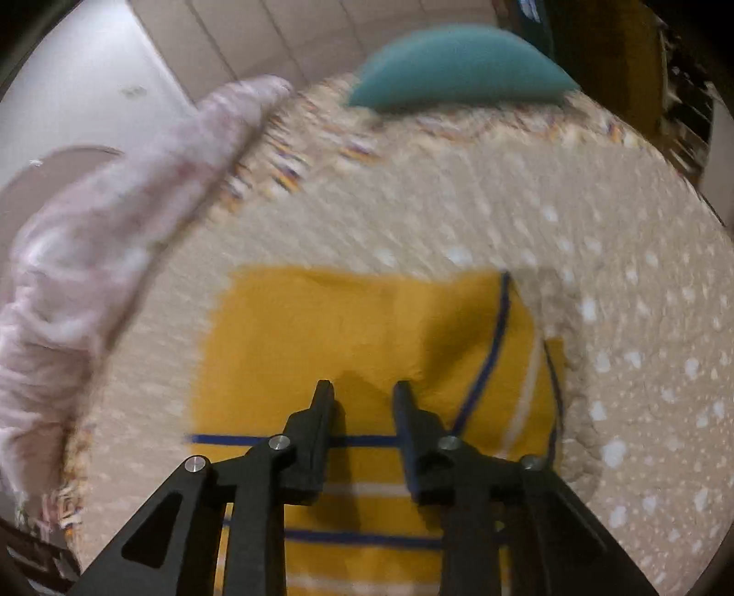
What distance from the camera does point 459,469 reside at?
0.067 metres

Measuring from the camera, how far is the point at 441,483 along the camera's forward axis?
2.55 inches

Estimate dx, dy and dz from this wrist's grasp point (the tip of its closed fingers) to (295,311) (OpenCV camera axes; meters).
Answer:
(-0.043, -0.040, 0.043)

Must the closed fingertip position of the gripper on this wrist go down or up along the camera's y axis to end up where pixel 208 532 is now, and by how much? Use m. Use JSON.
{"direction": "down", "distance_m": 0.020}

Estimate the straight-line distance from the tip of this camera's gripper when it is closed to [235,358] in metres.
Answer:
0.088

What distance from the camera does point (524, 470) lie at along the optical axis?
2.45 inches

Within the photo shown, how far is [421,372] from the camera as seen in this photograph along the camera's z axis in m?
0.122

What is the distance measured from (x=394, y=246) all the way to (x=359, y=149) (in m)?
0.235

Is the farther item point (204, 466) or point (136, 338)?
point (136, 338)

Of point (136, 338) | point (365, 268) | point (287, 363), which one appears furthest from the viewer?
point (136, 338)

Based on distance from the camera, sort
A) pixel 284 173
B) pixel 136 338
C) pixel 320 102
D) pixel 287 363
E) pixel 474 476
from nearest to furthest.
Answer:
pixel 474 476 < pixel 287 363 < pixel 136 338 < pixel 284 173 < pixel 320 102

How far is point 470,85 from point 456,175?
244 millimetres

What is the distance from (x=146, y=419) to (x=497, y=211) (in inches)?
15.93

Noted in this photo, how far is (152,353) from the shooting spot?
279 millimetres

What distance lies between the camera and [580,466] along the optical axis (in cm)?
9.9

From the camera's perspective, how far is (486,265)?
7.24 inches

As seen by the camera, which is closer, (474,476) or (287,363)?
(474,476)

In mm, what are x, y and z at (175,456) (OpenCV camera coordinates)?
(-169, 127, 189)

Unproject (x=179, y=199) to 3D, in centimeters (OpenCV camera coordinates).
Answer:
(-36.2, -23.1, 43.4)

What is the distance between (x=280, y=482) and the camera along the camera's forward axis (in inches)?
2.63

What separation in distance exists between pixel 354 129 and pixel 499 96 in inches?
10.54

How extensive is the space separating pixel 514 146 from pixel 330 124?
1.343ft

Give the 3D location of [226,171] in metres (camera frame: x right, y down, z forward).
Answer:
(-0.315, -0.335, 0.533)

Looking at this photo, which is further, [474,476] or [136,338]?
[136,338]

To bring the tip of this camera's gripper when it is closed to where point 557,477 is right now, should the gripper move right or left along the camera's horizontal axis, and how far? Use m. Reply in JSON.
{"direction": "right", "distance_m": 0.055}

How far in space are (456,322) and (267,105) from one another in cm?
95.1

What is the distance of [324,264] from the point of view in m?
0.243
